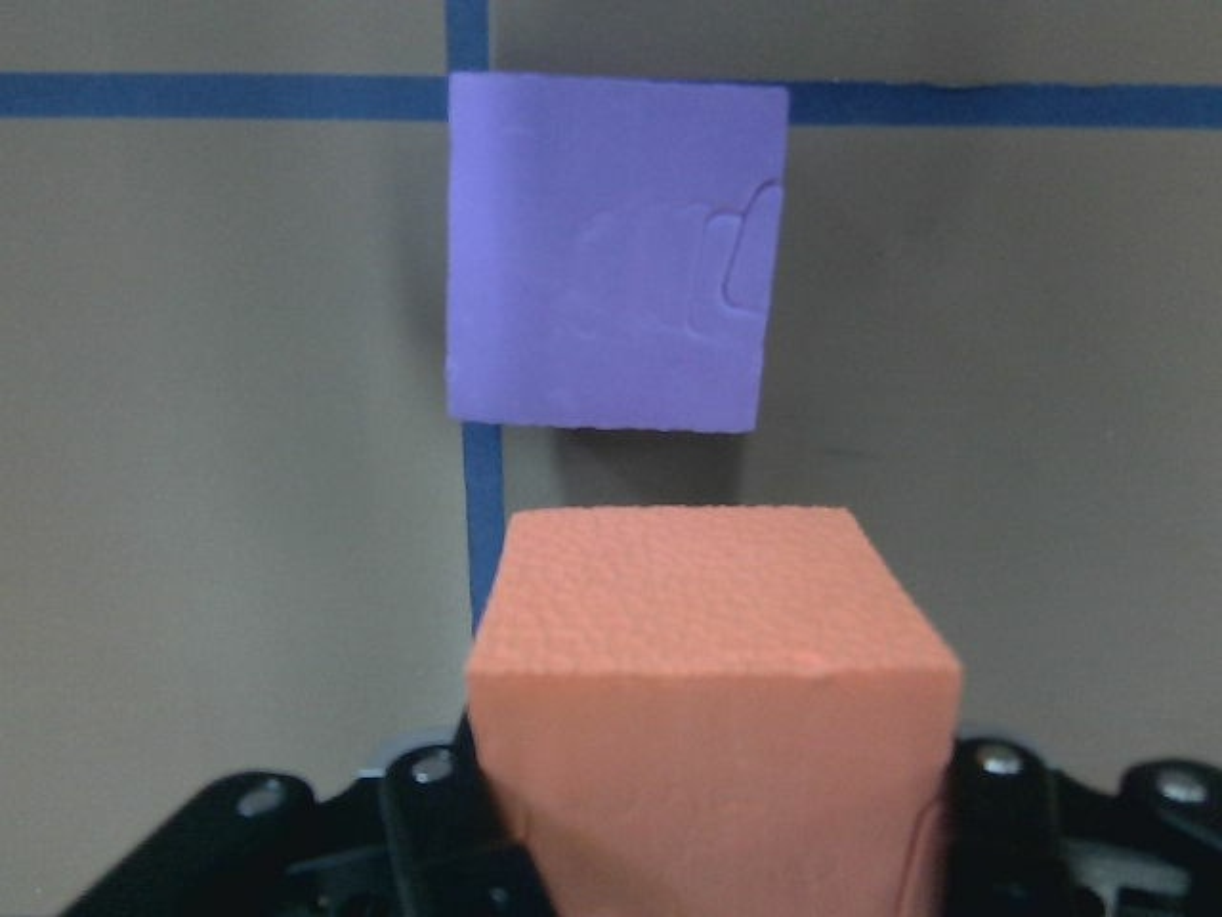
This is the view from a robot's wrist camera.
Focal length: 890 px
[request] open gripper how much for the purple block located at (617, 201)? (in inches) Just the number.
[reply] 2.2
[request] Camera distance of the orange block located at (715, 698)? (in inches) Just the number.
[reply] 4.2
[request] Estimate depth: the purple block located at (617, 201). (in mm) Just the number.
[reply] 153
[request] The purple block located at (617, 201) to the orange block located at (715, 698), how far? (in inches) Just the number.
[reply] 3.4
